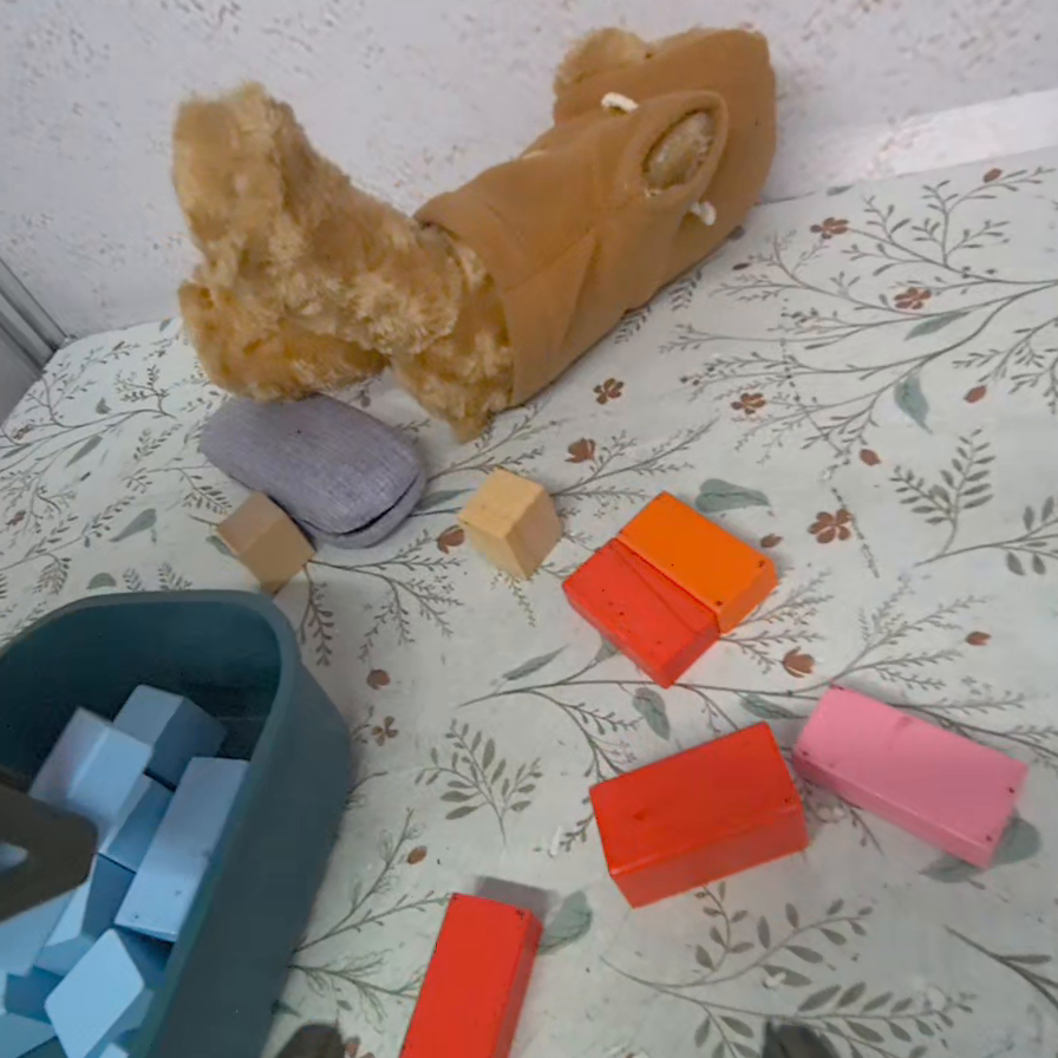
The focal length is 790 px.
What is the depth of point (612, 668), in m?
0.311
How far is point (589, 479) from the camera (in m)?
0.373
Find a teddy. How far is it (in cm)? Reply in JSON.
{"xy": [471, 295], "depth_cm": 34.9}
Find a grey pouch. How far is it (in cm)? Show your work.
Pixel: (314, 452)
Edge pixels: (280, 504), (353, 408)
Size in pixels = √((353 − 280)² + (504 − 408)²) = 121 px
Actual size ≈ 5.8 cm
Depth = focal length × actual size ÷ size in pixels = 790 × 5.8 ÷ 121 = 37.9 cm
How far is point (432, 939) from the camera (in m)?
0.272
